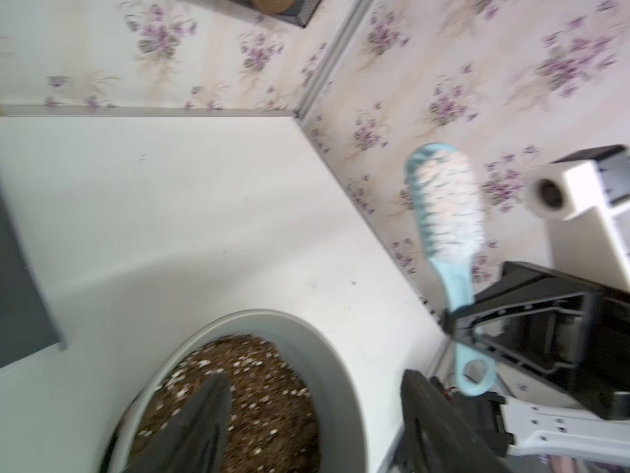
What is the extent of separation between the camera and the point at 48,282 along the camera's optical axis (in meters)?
0.317

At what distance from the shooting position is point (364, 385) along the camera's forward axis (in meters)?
0.473

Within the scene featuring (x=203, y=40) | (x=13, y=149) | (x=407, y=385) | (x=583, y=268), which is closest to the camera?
(x=407, y=385)

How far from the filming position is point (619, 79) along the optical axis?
1.513ft

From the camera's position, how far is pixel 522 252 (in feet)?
2.025

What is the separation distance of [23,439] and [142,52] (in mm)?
528

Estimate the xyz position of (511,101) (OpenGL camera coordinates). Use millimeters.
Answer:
(415, 268, -557)

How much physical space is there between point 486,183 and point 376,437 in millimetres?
555

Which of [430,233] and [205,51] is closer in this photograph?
[430,233]

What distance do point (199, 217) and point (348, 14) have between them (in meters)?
0.620

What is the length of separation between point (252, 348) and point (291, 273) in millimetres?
221

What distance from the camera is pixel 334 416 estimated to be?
11.41 inches

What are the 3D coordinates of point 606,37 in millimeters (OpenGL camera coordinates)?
(510, 325, -457)

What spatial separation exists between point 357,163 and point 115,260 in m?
0.646

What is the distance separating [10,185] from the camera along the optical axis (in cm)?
34.4

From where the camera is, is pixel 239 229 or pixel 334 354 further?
pixel 239 229

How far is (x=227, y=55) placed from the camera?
572mm

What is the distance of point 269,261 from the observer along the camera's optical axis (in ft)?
1.630

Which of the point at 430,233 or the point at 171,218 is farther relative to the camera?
the point at 171,218

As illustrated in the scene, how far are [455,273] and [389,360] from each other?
424mm

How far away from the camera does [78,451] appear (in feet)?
0.876

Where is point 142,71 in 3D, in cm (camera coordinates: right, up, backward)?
(-31.7, 28.5, -49.3)

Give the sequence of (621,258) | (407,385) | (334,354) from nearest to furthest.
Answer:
(407,385) < (621,258) < (334,354)
